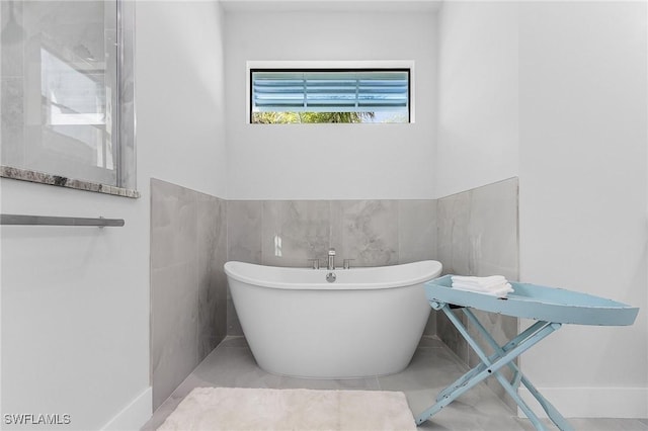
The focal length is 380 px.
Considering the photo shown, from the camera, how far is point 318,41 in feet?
10.5

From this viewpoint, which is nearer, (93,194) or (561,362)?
(93,194)

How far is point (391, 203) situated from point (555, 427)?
186cm

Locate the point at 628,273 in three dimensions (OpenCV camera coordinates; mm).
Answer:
(1471, 281, 1843)

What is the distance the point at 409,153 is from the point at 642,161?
5.27ft

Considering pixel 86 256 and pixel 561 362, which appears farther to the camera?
pixel 561 362

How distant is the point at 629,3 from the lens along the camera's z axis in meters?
1.83

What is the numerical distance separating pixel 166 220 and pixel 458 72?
2151mm

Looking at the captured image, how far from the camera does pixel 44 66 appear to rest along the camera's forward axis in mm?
1217

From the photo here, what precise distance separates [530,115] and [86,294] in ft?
6.71

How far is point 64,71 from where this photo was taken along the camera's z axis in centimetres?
131

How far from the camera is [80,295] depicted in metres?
1.32

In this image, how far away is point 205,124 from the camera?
263cm

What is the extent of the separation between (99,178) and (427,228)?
2.45m

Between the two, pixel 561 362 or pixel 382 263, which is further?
pixel 382 263

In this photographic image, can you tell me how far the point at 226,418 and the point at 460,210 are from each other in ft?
6.22

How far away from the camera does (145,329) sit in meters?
1.76

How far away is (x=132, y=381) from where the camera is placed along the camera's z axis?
1652 mm

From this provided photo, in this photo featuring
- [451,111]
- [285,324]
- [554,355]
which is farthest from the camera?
[451,111]

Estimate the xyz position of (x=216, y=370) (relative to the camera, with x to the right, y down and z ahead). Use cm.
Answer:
(-67, 97, 238)

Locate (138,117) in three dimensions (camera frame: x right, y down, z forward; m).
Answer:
(-0.83, -0.44, 1.71)

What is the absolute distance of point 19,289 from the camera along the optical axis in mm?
1067

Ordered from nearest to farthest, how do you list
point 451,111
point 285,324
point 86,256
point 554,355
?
point 86,256, point 554,355, point 285,324, point 451,111
